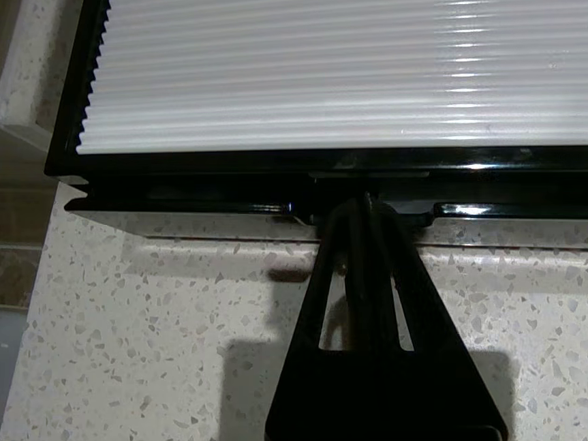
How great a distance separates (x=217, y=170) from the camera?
13.8 centimetres

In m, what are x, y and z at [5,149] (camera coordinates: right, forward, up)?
(-0.141, 0.227, 0.035)

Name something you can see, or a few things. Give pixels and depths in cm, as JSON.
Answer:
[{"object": "box", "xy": [407, 165], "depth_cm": 12.3}]

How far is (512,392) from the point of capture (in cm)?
16.0

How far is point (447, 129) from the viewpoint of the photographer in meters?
0.12

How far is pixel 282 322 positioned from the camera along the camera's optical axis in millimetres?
189

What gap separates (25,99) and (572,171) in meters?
0.21

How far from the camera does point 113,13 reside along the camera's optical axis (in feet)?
0.55

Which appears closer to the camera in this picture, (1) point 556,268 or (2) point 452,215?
(2) point 452,215

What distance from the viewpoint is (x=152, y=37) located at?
6.29 inches

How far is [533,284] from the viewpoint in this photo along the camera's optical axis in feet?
0.55

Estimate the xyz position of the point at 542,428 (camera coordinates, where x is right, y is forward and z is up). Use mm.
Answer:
(92, 155, -77)

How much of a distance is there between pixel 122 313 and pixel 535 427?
0.591 ft

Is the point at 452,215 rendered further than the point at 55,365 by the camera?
No

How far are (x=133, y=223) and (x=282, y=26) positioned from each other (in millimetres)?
93

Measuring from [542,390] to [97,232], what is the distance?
8.24 inches

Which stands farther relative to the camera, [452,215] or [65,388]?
[65,388]

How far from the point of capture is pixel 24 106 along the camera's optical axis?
7.96 inches
